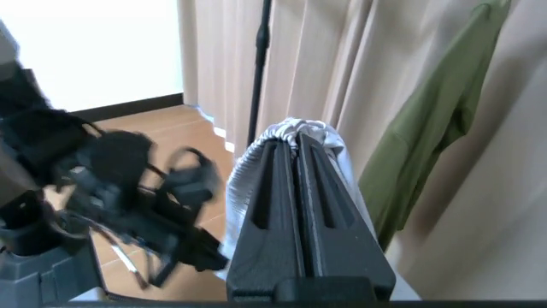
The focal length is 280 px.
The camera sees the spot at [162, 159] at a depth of 1.49 m.
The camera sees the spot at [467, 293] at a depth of 0.68 m.
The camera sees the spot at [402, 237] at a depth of 0.78 m.
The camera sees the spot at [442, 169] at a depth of 0.62 m.
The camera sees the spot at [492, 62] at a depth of 0.47 m.
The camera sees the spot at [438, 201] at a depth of 0.66 m.
